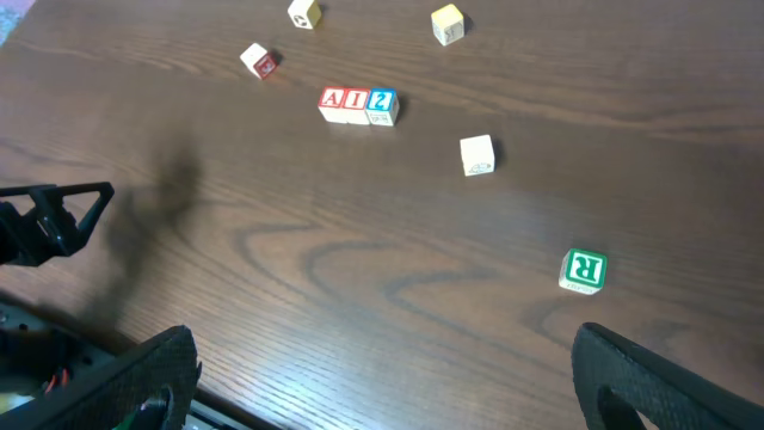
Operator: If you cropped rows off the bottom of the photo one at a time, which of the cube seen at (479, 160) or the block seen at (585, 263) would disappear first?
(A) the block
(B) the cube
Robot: (A) the block
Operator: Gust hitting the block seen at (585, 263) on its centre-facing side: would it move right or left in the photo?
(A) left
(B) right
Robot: (B) right
